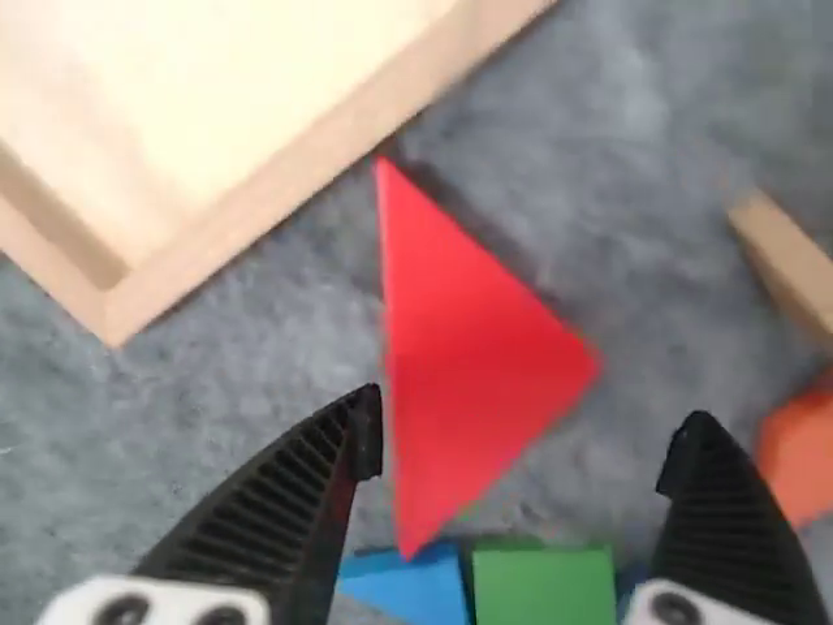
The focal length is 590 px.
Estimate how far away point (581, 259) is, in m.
0.13
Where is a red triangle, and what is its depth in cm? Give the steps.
Position in the image: (484, 367)
Edges: (388, 359), (585, 346)
Size in pixels = sqrt((585 - 388)**2 + (359 - 346)**2) = 197 px
Physical size ~ 4.6 cm
Distance = focal length * physical size / size in pixels = 590 * 4.6 / 197 = 13.8 cm
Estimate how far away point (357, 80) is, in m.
0.12
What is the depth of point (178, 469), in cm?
14.9
